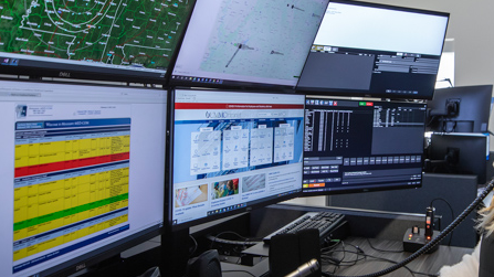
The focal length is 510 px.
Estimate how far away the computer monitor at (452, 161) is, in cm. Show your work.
Edge pixels: (425, 159), (488, 159)
Actual size ≈ 33.4 cm
Size in pixels = 488 - 425 = 63 px
Depth = focal length × actual size / size in pixels = 510 × 33.4 / 63 = 270.4 cm
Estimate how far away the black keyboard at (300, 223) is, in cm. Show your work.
Edge pixels: (262, 240), (345, 216)
Actual size ≈ 30.5 cm
Size in pixels = √((345 - 262)² + (240 - 216)²) = 86 px
Depth = focal length × actual size / size in pixels = 510 × 30.5 / 86 = 180.9 cm
